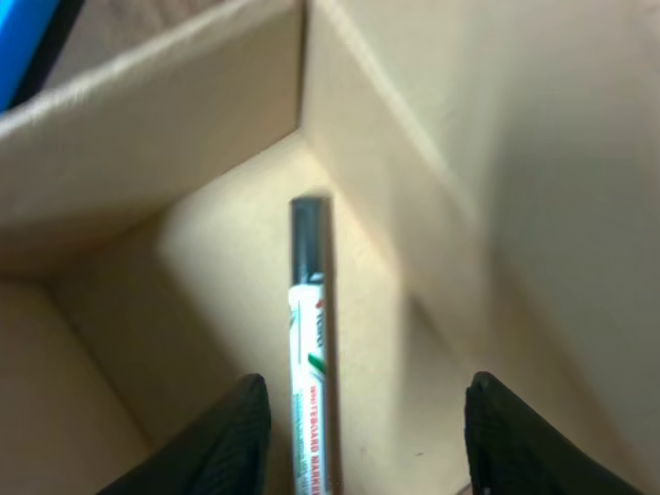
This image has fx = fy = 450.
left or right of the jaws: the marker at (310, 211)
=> left
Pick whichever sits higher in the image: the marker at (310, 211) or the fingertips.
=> the marker at (310, 211)
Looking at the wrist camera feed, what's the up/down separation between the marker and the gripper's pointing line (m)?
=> up by 0.002 m
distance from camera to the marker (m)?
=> 0.200 m
